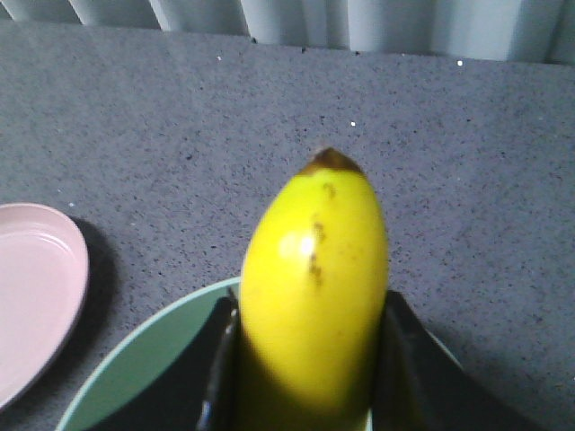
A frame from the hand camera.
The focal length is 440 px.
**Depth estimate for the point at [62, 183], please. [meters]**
0.447 m

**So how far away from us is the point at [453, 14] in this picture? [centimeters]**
46.4 cm

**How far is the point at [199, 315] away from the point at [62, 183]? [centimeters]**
27.5 cm

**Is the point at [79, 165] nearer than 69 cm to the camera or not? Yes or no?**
yes

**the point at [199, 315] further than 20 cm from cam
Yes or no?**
yes

